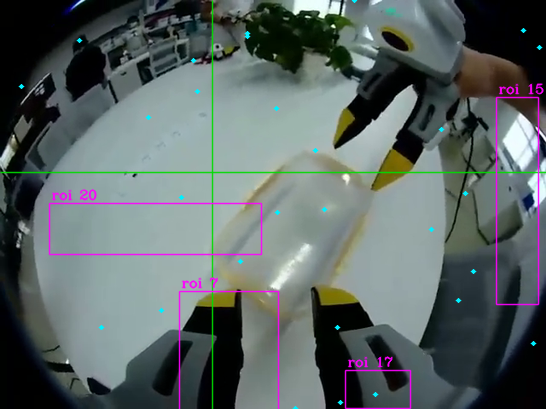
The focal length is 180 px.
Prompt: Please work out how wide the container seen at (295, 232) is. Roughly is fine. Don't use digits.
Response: One hundred fifty-eight millimetres

